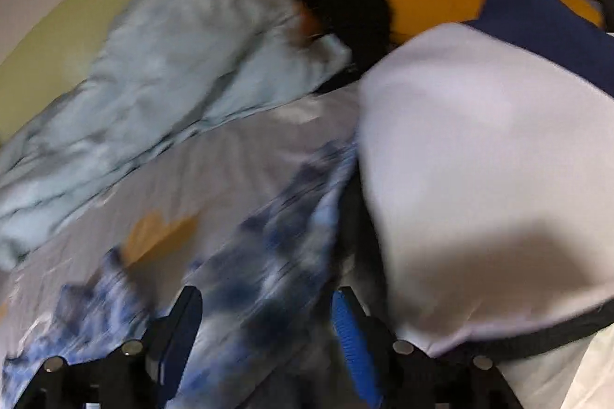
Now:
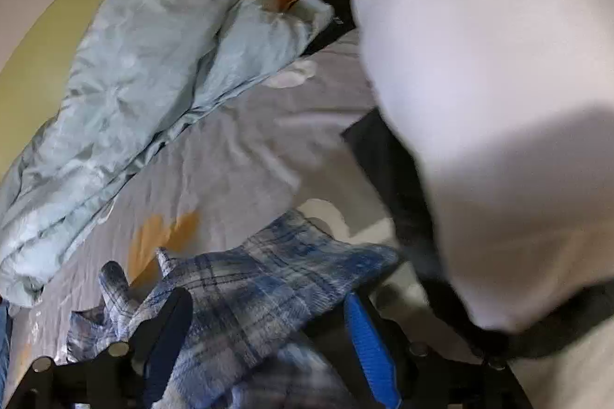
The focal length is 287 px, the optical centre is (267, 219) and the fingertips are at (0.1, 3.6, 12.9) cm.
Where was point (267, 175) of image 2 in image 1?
[263, 199]
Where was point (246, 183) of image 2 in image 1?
[244, 202]
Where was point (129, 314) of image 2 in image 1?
[127, 299]
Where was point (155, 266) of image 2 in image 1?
[151, 258]
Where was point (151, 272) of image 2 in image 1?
[146, 262]
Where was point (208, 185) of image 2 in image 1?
[209, 196]
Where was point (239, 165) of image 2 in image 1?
[239, 184]
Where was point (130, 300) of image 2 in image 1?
[128, 285]
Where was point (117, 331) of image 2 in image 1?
[111, 312]
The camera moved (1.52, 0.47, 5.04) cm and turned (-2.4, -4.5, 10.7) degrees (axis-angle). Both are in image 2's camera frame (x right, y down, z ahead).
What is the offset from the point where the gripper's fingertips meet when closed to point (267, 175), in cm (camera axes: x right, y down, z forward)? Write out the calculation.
Same point in image 1: (263, 199)
Lens distortion: small
With the camera's turn undone = (263, 199) rotated by (2.4, 4.5, -10.7) degrees = (281, 186)
Disparity in x = 281 − 267 = 14 px
Pixels from centre = 281 − 267 = 14 px
Depth = (focal length × move right − pixels from centre × move ahead) ÷ disparity = (287 × 1.52 − 14 × 5.04) ÷ 14 = (436.24 − 70.56) ÷ 14 = 365.68 ÷ 14 = 26.1 cm
Right of the camera = (x − centre x) × depth ÷ focal length = (267 − 267) × 26.1 ÷ 287 = 0.0 cm
Down from the camera = (y − centre y) × depth ÷ focal length = (175 − 219) × 26.1 ÷ 287 = -4.0 cm
Offset = (right, down, depth) − fingertips = (0.0, -4.0, 26.1) − (0.1, 3.6, 12.9) = (-0.1, -7.6, 13.2) cm
Would the fingertips close on that exact spot? no
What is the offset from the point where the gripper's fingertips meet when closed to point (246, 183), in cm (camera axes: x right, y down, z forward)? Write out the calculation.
Same point in image 1: (244, 202)
Lens distortion: small
With the camera's turn undone = (244, 202) rotated by (2.4, 4.5, -10.7) degrees = (263, 193)
Disparity in x = 263 − 246 = 17 px
Pixels from centre = 263 − 267 = -4 px
Depth = (focal length × move right − pixels from centre × move ahead) ÷ disparity = (287 × 1.52 − (-4) × 5.04) ÷ 17 = (436.24 − (-20.16)) ÷ 17 = 456.4 ÷ 17 = 26.8 cm
Right of the camera = (x − centre x) × depth ÷ focal length = (246 − 267) × 26.8 ÷ 287 = -2.0 cm
Down from the camera = (y − centre y) × depth ÷ focal length = (183 − 219) × 26.8 ÷ 287 = -3.4 cm
Offset = (right, down, depth) − fingertips = (-2.0, -3.4, 26.8) − (0.1, 3.6, 12.9) = (-2.1, -7.0, 13.9) cm
Would the fingertips close on that exact spot? no
